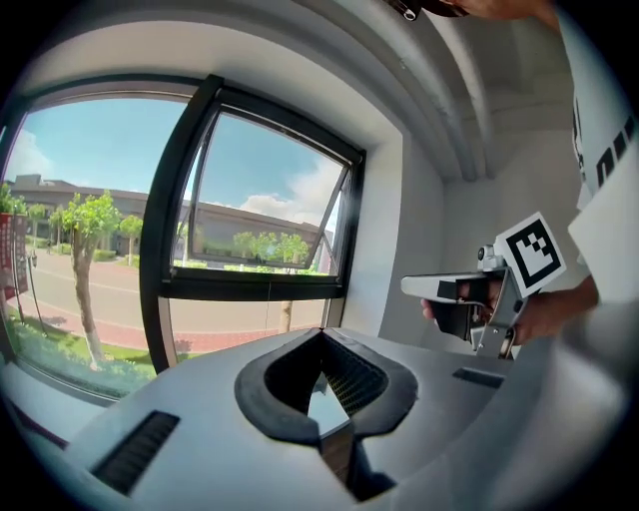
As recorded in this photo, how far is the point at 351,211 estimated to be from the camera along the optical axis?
849mm

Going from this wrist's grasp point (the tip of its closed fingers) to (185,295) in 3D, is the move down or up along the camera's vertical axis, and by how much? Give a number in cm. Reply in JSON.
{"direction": "down", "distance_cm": 9.7}

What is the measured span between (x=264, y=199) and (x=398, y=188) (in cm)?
65.6

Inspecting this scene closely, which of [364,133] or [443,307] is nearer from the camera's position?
[443,307]

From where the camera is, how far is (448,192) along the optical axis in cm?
120.2

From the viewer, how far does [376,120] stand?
56.9cm

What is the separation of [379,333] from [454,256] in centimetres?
114.9

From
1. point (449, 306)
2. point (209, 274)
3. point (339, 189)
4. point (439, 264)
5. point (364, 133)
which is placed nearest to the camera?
point (449, 306)

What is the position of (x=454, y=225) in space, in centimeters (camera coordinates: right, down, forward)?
(129.8, -30.2, 116.4)

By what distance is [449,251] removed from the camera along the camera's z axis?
118.9 cm

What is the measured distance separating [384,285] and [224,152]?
968mm

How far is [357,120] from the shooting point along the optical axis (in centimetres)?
59.8

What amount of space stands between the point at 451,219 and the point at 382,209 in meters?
1.08

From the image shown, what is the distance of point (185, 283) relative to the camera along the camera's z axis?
17.43 inches

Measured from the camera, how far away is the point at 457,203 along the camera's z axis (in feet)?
3.73

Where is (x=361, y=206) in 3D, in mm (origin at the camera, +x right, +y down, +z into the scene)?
(241, -294, 843)

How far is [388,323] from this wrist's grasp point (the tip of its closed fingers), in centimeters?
74.4

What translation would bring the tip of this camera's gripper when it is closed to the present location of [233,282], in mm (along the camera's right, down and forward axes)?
(-358, 54, 439)

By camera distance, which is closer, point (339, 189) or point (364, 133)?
point (364, 133)

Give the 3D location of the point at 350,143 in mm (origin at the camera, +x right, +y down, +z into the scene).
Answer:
(184, -693, 787)

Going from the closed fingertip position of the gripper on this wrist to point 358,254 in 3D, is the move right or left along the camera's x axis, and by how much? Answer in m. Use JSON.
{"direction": "right", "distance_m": 0.205}

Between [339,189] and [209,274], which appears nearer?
[209,274]

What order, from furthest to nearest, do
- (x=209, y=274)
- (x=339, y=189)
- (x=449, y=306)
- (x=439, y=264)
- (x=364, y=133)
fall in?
1. (x=439, y=264)
2. (x=339, y=189)
3. (x=364, y=133)
4. (x=209, y=274)
5. (x=449, y=306)

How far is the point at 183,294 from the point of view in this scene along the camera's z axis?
441 millimetres

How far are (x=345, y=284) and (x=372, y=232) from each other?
1.106ft

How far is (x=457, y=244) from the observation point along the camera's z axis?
113.3cm

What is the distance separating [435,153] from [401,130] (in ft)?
1.85
